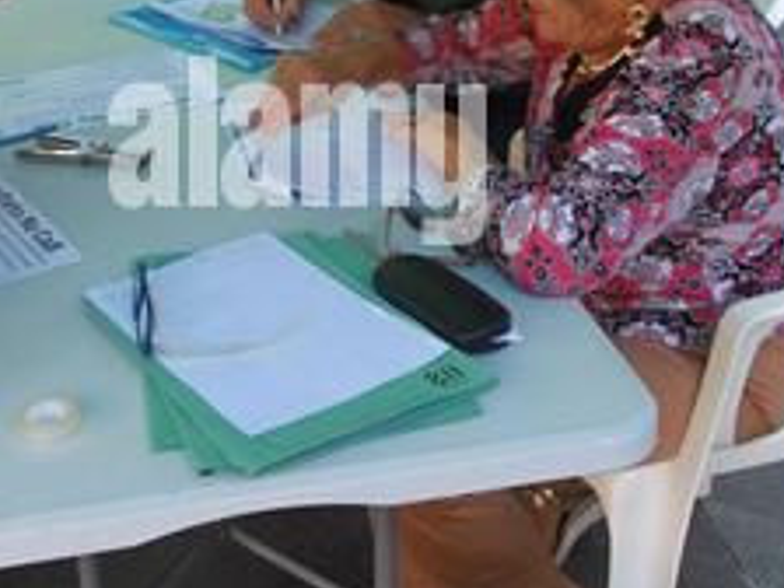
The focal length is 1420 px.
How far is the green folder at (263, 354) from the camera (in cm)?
125.7
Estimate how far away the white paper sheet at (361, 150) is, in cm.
174.6
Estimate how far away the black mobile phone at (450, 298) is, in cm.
140.0
